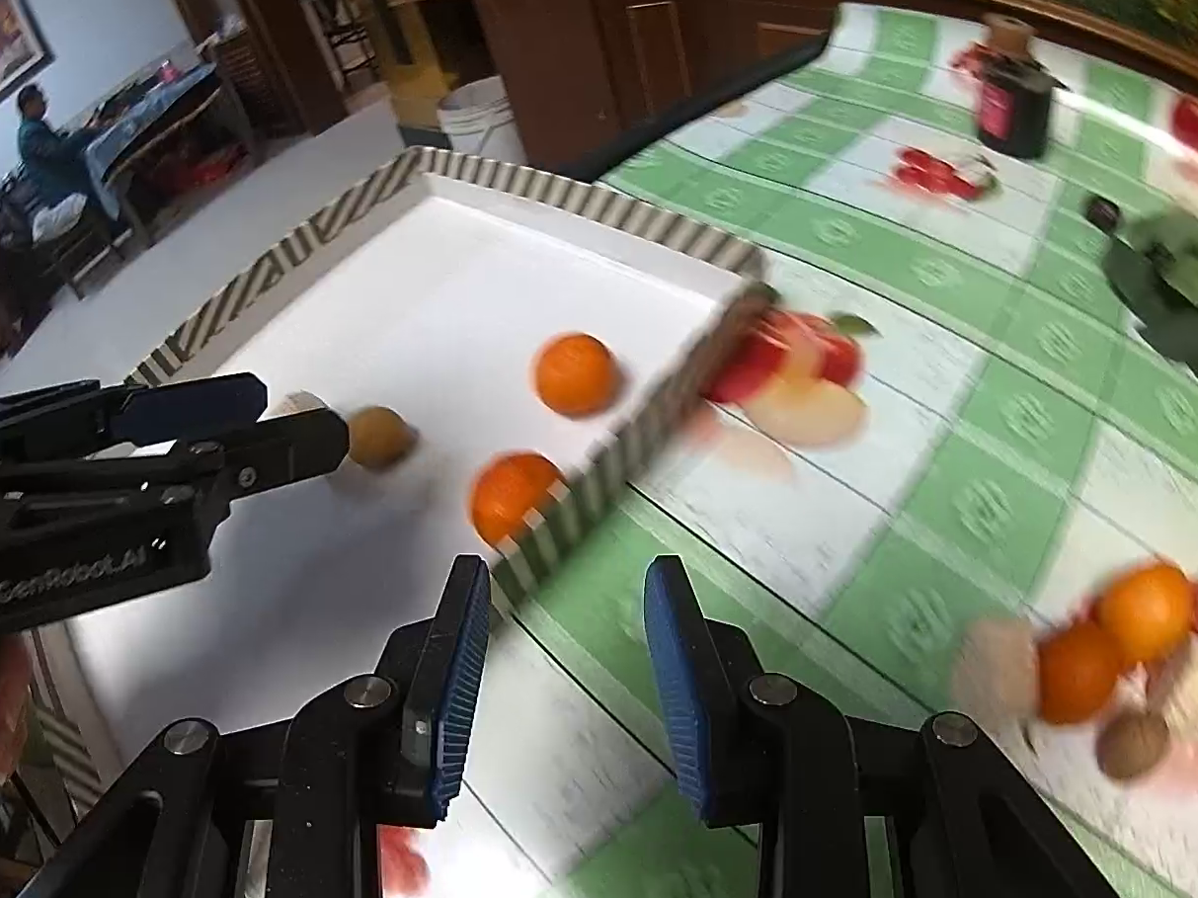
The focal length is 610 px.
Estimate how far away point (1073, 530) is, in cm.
15.0
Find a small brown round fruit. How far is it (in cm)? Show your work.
Position in the image: (379, 439)
Opposite edges: (351, 415), (398, 459)
Size in pixels = √((398 - 351)² + (459 - 415)²) = 64 px
Real size ≈ 2.5 cm
Depth = focal length · real size / size in pixels = 610 · 2.5 / 64 = 23.8 cm
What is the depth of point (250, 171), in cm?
310.6
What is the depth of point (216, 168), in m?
3.175
